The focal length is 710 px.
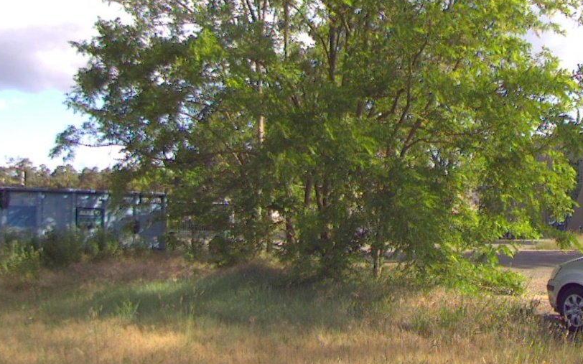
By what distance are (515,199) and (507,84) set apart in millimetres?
1631

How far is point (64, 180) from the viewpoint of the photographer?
57.3ft

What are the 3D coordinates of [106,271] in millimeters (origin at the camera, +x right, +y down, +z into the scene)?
(-3147, 1493, 12527)

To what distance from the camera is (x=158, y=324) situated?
8.24 meters

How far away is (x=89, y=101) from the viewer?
14879mm

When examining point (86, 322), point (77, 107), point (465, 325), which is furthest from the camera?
point (77, 107)

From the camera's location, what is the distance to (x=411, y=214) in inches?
337

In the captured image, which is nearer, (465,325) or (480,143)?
(465,325)

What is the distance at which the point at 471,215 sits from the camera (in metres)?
11.0

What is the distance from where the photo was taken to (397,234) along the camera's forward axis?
8.67 meters

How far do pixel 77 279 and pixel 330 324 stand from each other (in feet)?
15.1

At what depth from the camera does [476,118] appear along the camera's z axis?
1030 centimetres

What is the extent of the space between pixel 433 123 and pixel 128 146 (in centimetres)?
635

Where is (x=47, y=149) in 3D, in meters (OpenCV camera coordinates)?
(-4.45, -0.56, 13.64)

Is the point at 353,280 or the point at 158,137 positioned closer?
the point at 353,280

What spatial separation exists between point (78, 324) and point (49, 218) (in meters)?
7.62

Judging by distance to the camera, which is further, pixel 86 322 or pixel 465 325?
pixel 465 325

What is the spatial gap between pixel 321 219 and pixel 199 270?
2.16 metres

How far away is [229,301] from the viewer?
9.48 meters

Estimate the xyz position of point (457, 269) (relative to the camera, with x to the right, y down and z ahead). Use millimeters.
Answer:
(2511, 1272, 10430)

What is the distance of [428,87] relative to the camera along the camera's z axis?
29.1ft

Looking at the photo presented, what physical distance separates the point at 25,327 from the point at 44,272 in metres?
4.72

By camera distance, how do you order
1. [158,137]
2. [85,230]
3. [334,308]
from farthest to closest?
[85,230], [158,137], [334,308]
